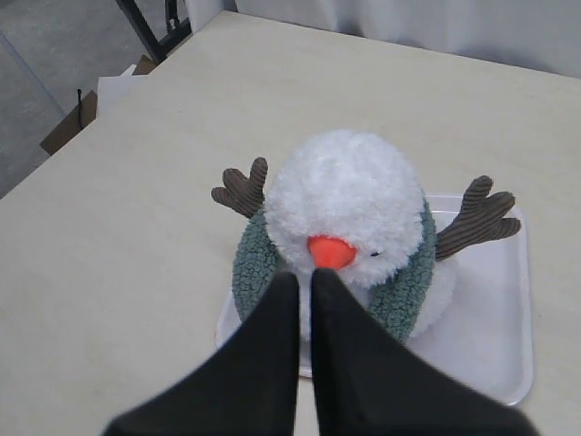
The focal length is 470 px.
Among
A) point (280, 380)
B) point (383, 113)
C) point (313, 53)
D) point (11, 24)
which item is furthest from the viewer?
point (11, 24)

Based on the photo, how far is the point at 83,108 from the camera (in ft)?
4.630

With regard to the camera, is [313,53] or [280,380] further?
[313,53]

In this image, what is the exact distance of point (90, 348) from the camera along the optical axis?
1.544 ft

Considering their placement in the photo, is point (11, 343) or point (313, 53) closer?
point (11, 343)

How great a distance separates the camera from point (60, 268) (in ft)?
1.789

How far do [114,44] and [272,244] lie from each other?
2655 mm

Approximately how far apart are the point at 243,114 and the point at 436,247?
15.06 inches

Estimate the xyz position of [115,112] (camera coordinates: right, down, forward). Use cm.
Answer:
(-26.9, -16.2, 71.1)

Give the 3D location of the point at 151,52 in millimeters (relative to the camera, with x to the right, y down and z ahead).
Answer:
(-401, -476, 1327)

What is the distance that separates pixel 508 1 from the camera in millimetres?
514

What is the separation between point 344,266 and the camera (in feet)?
0.939

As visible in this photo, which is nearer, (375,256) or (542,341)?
(375,256)

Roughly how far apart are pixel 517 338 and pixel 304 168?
0.746 ft

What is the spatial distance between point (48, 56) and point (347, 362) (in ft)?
10.221

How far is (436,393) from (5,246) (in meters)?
0.648

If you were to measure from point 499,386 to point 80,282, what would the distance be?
42.6 cm

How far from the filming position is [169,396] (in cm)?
6.4

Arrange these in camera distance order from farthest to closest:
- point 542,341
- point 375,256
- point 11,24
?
point 11,24 > point 542,341 > point 375,256

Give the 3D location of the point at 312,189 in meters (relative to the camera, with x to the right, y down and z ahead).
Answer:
(0.013, -0.017, 0.276)

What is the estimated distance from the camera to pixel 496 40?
0.557 meters

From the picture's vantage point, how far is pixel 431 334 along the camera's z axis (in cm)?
39.5

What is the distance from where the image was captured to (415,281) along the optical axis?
30.3cm
